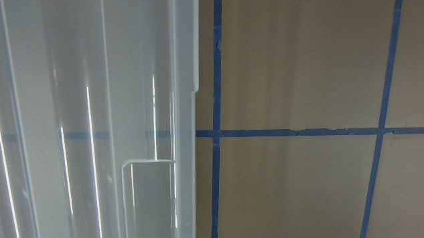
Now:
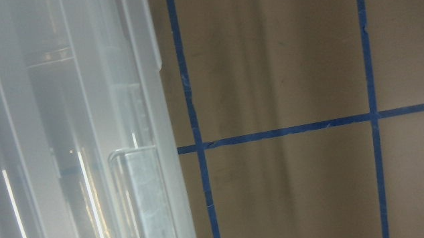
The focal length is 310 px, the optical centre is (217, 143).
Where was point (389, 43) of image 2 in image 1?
[240, 65]
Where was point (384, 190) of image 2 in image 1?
[217, 204]
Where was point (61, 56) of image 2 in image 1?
out of view
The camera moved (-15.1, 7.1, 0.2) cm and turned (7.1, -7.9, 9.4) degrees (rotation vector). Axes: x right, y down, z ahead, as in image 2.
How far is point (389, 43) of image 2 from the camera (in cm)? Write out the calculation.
Same point in image 1: (240, 65)
Lens distortion: small
Without the rotation = (240, 65) rotated by (-7.1, 7.9, -9.4) degrees = (273, 98)
Parallax in x = 273 - 389 = -116 px
Pixels from centre = 273 - 217 = 56 px
Depth = (focal length * move right - pixels from centre * move ahead) / parallax = (310 * (-15.1) - 56 * 0.2) / (-116) = (-4681 - 11.2) / (-116) = -4692.2 / (-116) = 40.4 cm
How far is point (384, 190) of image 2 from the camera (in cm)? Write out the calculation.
Same point in image 1: (217, 204)
Lens distortion: small
Without the rotation = (217, 204) rotated by (-7.1, 7.9, -9.4) degrees = (274, 242)
Parallax in x = 274 - 384 = -110 px
Pixels from centre = 274 - 217 = 57 px
Depth = (focal length * move right - pixels from centre * move ahead) / parallax = (310 * (-15.1) - 57 * 0.2) / (-110) = (-4681 - 11.4) / (-110) = -4692.4 / (-110) = 42.7 cm
